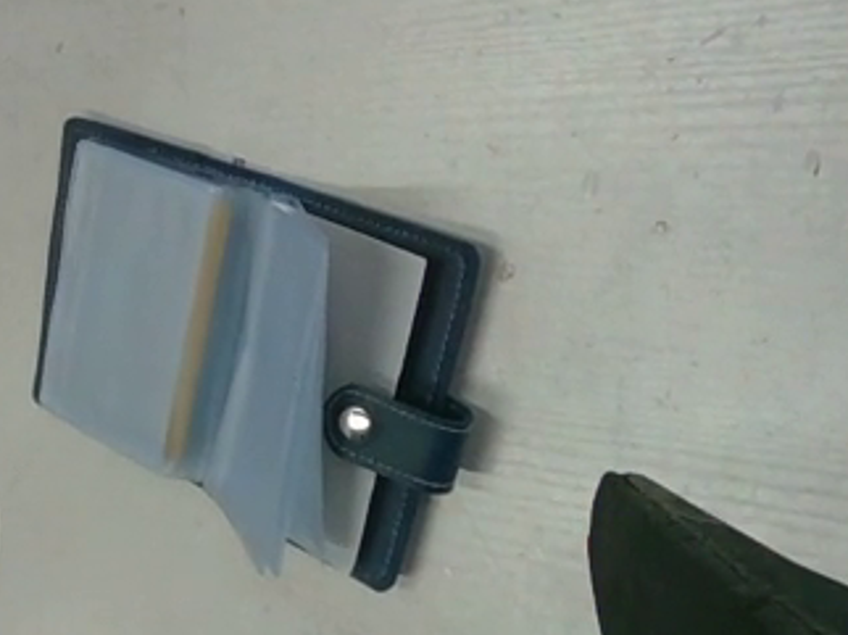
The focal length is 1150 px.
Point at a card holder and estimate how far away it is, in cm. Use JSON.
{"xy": [183, 328], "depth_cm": 35.5}
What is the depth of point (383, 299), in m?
0.317
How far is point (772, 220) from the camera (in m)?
0.269
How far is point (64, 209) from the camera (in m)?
0.389
